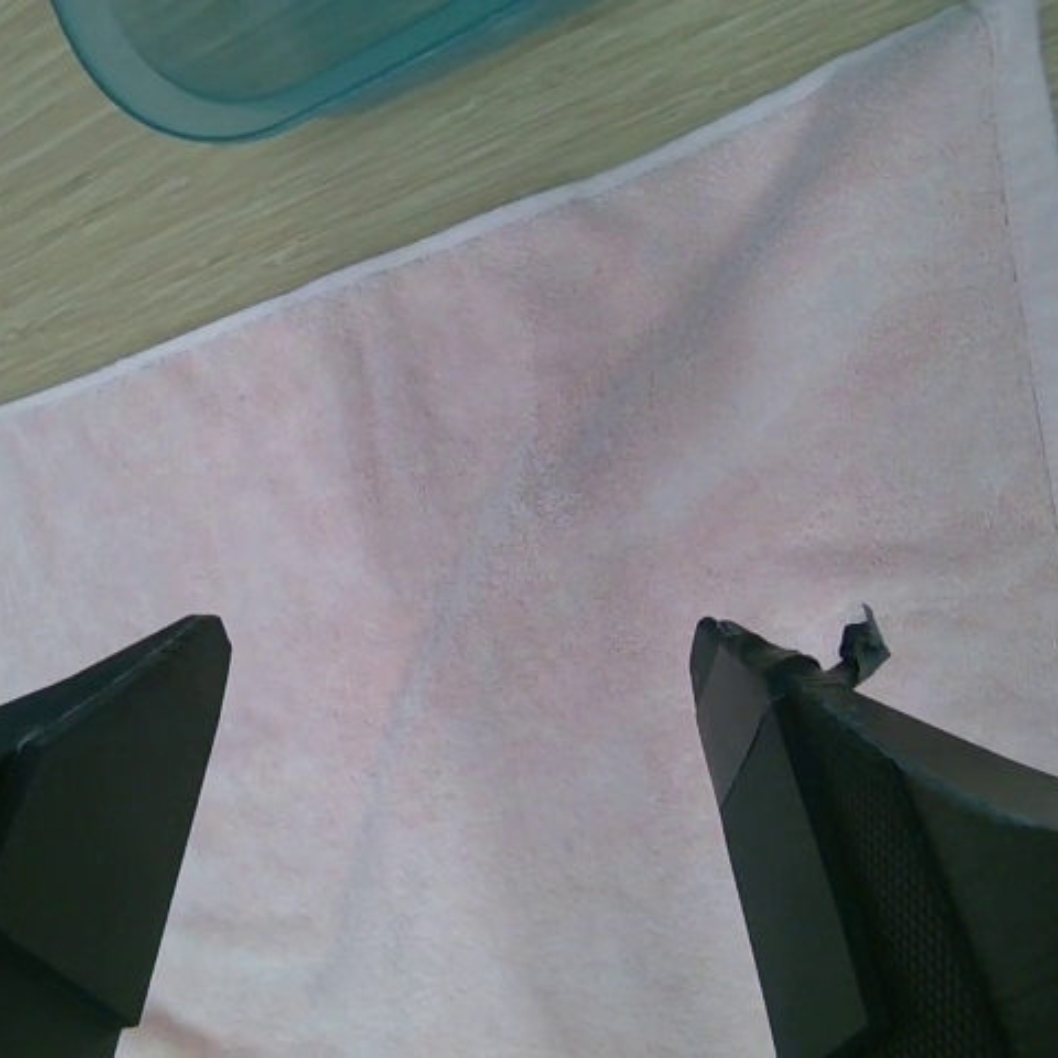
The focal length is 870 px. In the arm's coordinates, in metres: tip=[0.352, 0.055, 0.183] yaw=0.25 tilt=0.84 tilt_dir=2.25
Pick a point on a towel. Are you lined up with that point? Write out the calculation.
Towel: at (759, 375)
Going straight down, the gripper lands at: (668, 525)
Offset right in the picture ≈ 0.029 m
Offset up in the picture ≈ 0.052 m
Picture right, in the arm's axes = (cos(yaw), sin(yaw)) = (cos(0.25), sin(0.25)) = (0.969, 0.247)
Picture up, in the arm's axes = (-sin(yaw), cos(yaw)) = (-0.247, 0.969)
Move = offset right · picture right + offset up · picture up = 0.029 · (0.969, 0.247) + 0.052 · (-0.247, 0.969) = (0.015, 0.058) m
Target = tip + move = (0.352, 0.055) + (0.015, 0.058) = (0.367, 0.113) m
Length of the move = √(0.015² + 0.058²) = 0.060 m
Lined up (within 0.02 m)? 0.060 ≥ 0.02, so no
